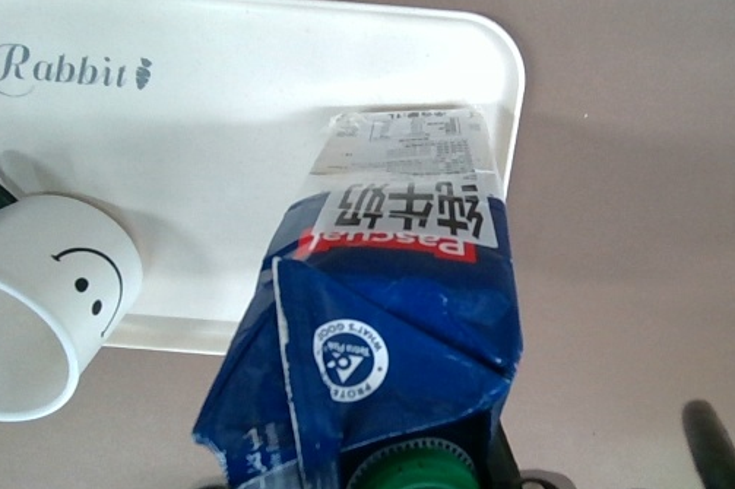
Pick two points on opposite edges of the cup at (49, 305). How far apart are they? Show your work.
Actual size ≈ 11.8 cm
Edge pixels: (49, 194), (49, 413)
Size in the image = 413 − 194 = 219 px
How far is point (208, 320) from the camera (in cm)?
36.7
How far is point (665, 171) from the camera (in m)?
0.318
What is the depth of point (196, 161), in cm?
31.4
